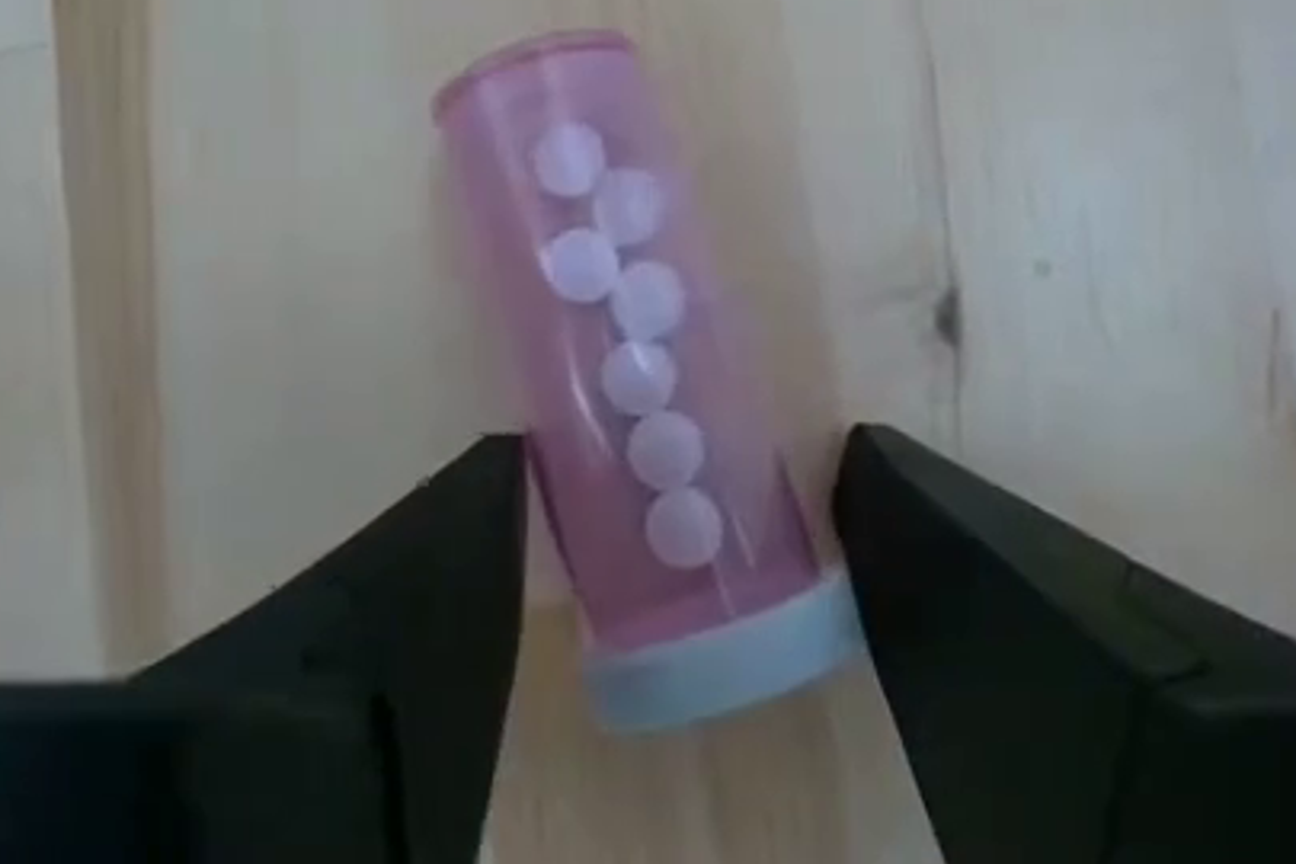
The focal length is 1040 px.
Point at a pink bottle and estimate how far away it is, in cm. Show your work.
Location: (721, 619)
Opposite edges: (557, 36), (738, 707)
Size in the image = √((738 − 557)² + (707 − 36)²) = 695 px
Actual size ≈ 6.8 cm
Depth = focal length × actual size ÷ size in the image = 1040 × 6.8 ÷ 695 = 10.2 cm
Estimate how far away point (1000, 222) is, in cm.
10.6
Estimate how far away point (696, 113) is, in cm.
11.1
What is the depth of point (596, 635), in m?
0.101
